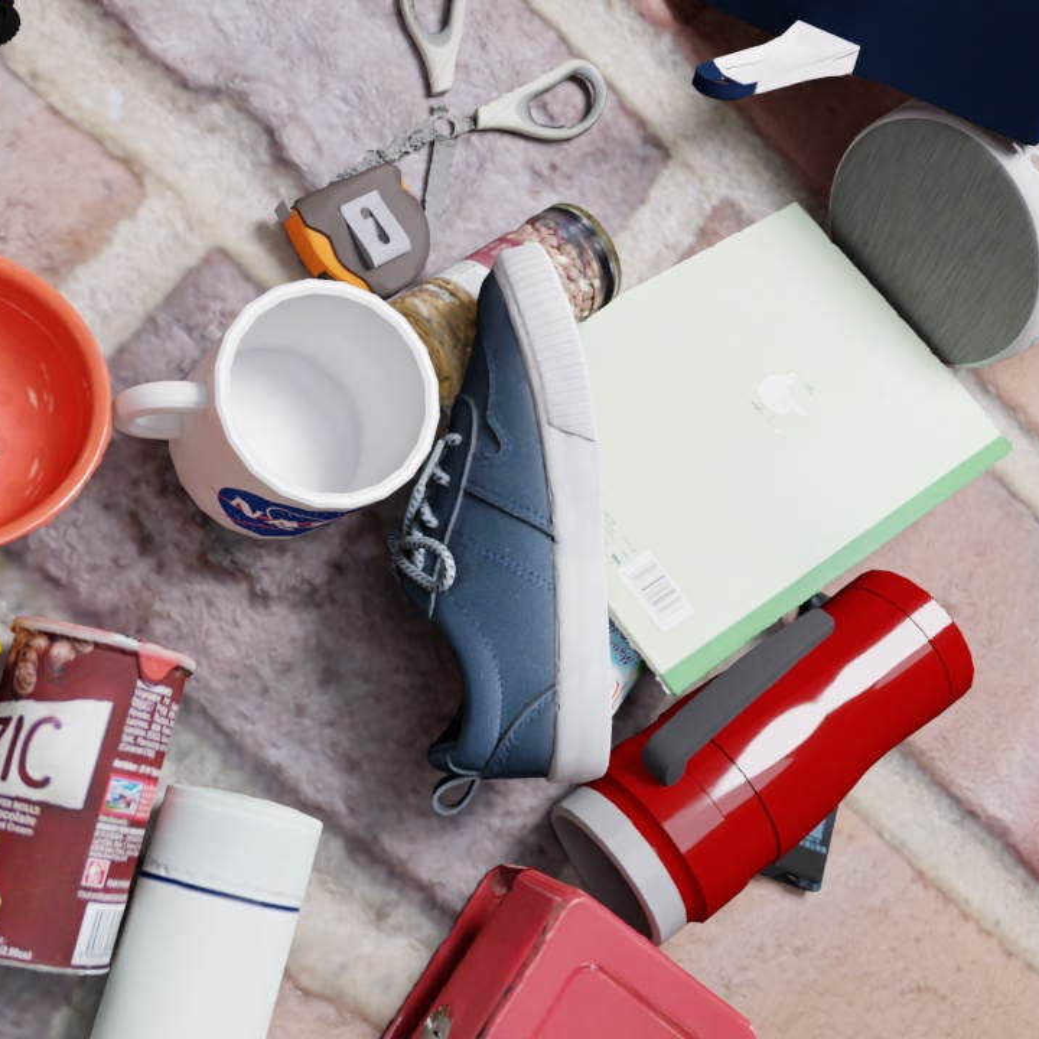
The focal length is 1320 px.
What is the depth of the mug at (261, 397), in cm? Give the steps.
Edge pixels: (186, 492), (415, 333)
Physical size across the view ≈ 11.5 cm
Size in the image = √((415 - 186)² + (492 - 333)²) = 279 px
Depth = focal length · physical size / size in the image = 1320 · 11.5 / 279 = 54.4 cm
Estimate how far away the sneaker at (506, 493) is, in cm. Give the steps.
Edge pixels: (499, 251), (535, 778)
Physical size across the view ≈ 22.3 cm
Size in the image = √((535 - 499)² + (778 - 251)²) = 528 px
Depth = focal length · physical size / size in the image = 1320 · 22.3 / 528 = 55.8 cm
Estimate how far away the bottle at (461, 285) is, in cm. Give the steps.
Edge pixels: (425, 348), (612, 241)
Physical size across the view ≈ 10.1 cm
Size in the image = √((612 - 425)² + (348 - 241)²) = 215 px
Depth = focal length · physical size / size in the image = 1320 · 10.1 / 215 = 62.0 cm
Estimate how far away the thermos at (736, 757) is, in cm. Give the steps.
Edge pixels: (588, 892), (936, 600)
Physical size across the view ≈ 21.0 cm
Size in the image = √((936 - 588)² + (892 - 600)²) = 454 px
Depth = focal length · physical size / size in the image = 1320 · 21.0 / 454 = 61.1 cm
